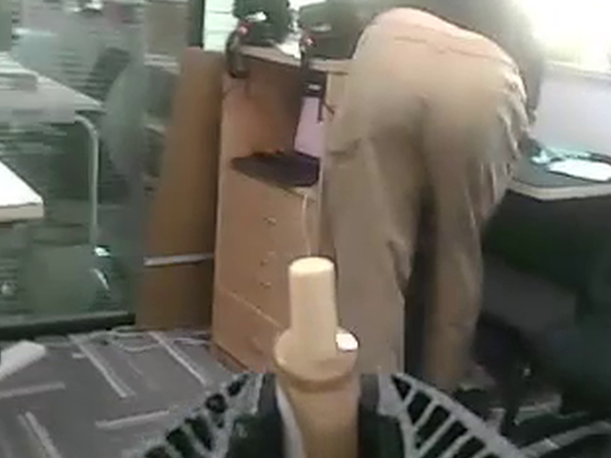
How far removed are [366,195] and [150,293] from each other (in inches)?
36.90

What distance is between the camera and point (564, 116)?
7.529 ft

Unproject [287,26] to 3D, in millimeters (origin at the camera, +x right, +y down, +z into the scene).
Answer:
(-39, -461, 2054)

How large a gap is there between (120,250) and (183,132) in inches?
14.28

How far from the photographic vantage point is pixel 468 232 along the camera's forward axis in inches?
65.66

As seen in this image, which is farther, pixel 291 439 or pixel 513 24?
pixel 513 24

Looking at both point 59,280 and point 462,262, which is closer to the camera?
point 462,262

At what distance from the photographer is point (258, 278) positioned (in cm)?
211.0

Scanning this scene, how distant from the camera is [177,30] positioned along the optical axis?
2.32 meters

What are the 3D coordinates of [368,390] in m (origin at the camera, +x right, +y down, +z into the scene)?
(0.009, 0.023, 0.127)

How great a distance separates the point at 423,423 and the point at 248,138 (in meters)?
2.09

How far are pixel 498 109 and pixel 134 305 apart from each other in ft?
4.11

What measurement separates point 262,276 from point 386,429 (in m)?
1.98

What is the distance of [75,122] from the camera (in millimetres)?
2247

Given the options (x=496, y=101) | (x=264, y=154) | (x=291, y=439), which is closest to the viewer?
(x=291, y=439)

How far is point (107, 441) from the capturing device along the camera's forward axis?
1856 millimetres

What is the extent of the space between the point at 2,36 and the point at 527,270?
4.326ft

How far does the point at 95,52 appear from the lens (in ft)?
7.34

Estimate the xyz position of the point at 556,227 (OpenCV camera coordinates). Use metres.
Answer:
(0.563, -0.005, 1.969)

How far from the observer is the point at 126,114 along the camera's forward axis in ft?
7.54

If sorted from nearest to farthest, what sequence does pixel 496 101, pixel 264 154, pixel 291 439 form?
pixel 291 439, pixel 496 101, pixel 264 154

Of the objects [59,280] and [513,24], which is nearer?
[513,24]

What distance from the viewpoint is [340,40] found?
5.717 feet
